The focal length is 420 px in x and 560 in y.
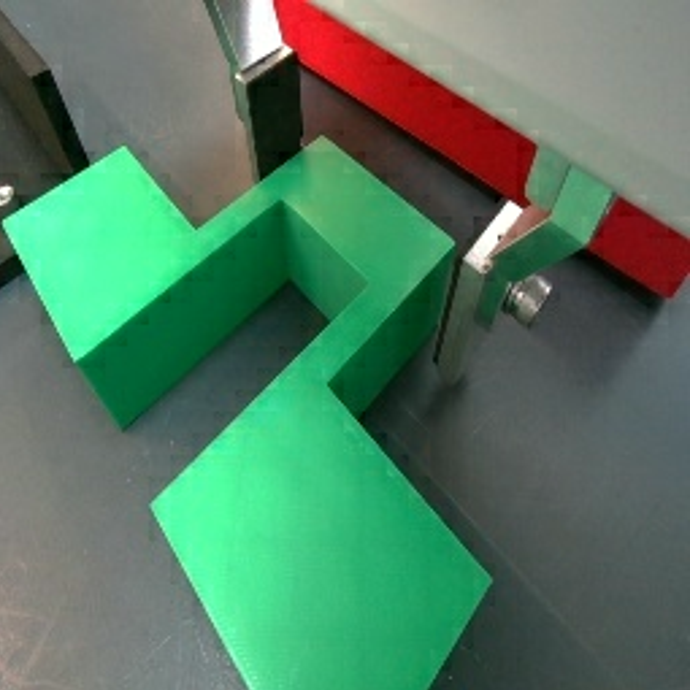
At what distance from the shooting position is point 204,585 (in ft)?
0.280

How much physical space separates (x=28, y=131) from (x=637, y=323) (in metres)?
0.274

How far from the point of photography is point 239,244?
136 millimetres

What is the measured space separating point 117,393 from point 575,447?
0.141 metres

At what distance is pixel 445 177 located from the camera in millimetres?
192

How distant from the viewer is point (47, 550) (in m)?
0.117

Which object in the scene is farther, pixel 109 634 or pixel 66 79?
pixel 66 79

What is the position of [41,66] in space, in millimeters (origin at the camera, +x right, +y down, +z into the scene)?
(-106, -74, 145)

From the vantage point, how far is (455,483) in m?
0.126

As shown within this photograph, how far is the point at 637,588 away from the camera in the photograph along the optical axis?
0.113 meters

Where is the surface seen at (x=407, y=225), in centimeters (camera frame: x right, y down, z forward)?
(1.9, -2.8, 13.3)

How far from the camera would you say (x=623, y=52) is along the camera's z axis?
5.3 centimetres

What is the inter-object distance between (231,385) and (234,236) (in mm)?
38

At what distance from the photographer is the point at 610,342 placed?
0.491ft

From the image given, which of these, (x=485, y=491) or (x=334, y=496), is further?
(x=485, y=491)

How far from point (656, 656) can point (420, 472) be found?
66 mm

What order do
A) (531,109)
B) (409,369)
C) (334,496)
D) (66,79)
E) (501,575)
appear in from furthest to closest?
(66,79)
(409,369)
(501,575)
(334,496)
(531,109)

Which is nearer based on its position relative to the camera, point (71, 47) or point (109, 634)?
point (109, 634)

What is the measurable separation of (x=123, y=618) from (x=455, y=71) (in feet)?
0.406

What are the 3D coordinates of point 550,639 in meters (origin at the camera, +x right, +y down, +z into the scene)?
(0.052, 0.056, 0.107)

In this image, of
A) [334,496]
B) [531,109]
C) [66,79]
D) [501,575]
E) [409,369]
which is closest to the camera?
[531,109]

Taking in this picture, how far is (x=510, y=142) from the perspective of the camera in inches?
6.56

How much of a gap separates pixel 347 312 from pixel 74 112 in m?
0.199
